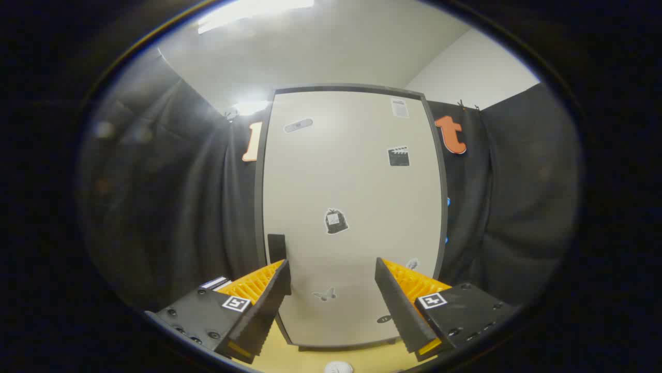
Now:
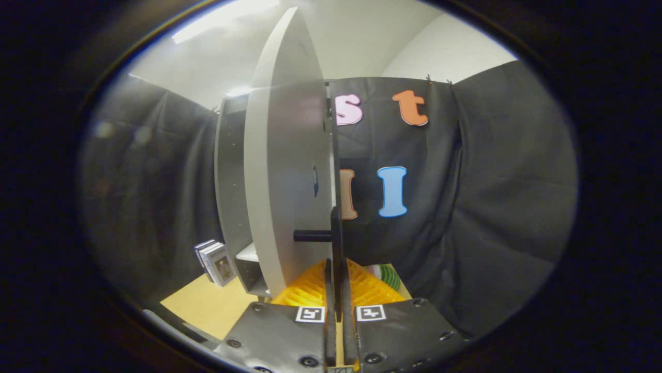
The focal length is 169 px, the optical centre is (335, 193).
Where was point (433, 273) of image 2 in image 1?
hidden
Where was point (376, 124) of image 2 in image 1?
hidden
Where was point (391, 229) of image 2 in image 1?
hidden
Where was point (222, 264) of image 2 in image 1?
hidden
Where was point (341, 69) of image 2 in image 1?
hidden
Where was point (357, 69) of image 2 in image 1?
hidden
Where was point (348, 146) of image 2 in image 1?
hidden
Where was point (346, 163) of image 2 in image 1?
hidden
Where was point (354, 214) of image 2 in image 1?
hidden
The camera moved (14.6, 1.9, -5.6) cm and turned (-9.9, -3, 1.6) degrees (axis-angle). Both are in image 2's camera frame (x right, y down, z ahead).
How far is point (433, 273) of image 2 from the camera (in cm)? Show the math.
Match in image 1: hidden, so can't triangulate
Estimated depth ≈ 93.4 cm
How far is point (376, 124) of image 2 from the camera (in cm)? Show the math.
Match in image 1: hidden, so can't triangulate
Estimated depth ≈ 82.9 cm
